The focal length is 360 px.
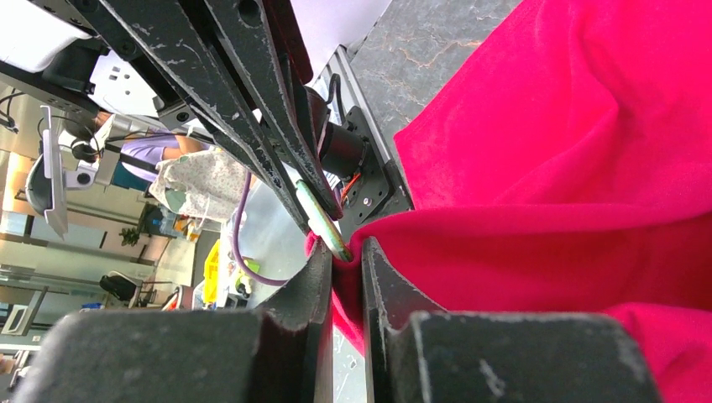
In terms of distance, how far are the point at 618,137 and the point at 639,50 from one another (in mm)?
69

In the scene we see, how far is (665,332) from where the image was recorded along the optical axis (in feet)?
0.542

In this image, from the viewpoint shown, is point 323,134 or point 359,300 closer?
point 359,300

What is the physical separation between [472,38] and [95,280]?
582.3 centimetres

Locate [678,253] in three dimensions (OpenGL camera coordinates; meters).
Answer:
(0.168, -0.026, -0.186)

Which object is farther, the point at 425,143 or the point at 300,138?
the point at 425,143

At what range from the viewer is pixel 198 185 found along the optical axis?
835 mm

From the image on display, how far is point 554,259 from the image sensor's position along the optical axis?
0.657ft

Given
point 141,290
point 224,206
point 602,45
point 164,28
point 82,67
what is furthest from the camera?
point 141,290

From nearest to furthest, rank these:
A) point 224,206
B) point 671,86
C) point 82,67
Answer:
point 671,86 < point 82,67 < point 224,206

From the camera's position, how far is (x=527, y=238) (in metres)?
0.190

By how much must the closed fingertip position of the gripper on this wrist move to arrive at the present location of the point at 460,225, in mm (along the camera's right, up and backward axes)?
(50, 6, -17)

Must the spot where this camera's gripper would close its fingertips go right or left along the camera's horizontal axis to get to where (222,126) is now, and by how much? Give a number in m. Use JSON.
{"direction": "left", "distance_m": 0.046}

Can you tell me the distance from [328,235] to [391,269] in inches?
1.23

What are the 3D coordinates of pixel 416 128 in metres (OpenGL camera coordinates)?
(0.073, 0.086, -0.424)

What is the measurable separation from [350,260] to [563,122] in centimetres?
23.6

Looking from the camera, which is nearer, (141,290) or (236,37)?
(236,37)

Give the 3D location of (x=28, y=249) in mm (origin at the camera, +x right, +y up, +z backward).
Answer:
(-4087, -590, -4518)

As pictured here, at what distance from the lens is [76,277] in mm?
4722

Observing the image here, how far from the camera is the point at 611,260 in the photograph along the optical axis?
0.200m

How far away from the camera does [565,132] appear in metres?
0.275

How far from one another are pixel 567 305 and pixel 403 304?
0.172m

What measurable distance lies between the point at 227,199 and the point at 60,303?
526.7 cm

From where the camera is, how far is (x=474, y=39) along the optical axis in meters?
0.394

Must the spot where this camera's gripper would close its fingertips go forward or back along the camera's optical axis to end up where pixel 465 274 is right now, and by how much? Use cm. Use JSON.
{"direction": "forward", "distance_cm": 3.3}

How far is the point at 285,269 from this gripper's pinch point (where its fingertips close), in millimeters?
473

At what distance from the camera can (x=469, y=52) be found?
0.394 m
